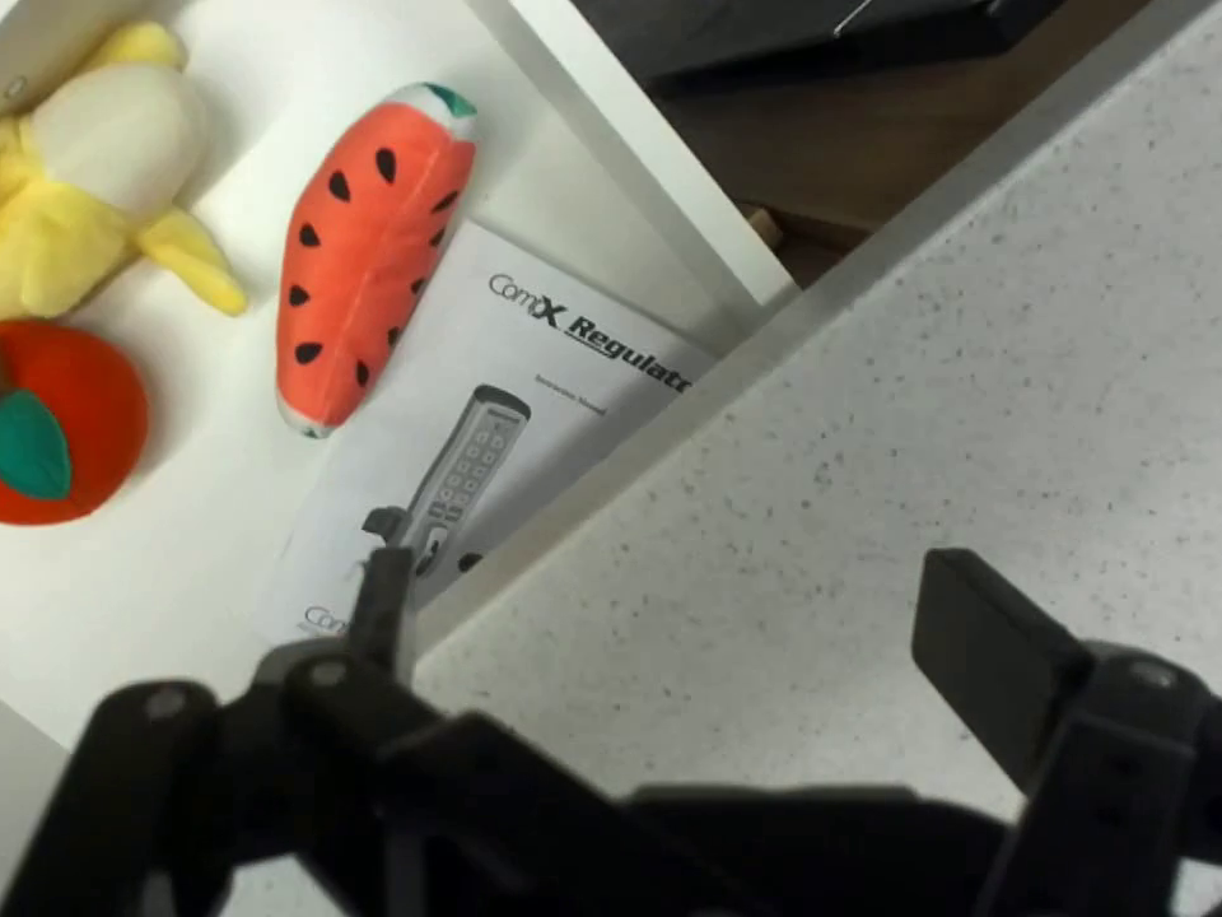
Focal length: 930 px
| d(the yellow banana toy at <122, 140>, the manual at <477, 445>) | 178 millimetres |
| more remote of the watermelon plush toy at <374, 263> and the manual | the manual |
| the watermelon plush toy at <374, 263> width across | 54 millimetres |
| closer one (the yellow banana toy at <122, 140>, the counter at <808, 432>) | the counter |
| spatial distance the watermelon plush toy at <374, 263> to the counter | 165 millimetres |
